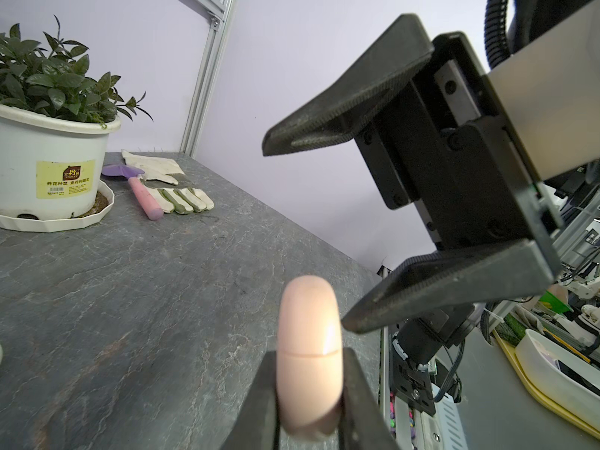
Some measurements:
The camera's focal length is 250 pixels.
How far into the scene is the closed pale pink charging case at (308, 342), counting from the camera (cm)? 7.1
What distance separates pixel (434, 362) from the camera (cm)? 45.4
Quick one: depth of pixel (170, 122) (cm)? 75.4
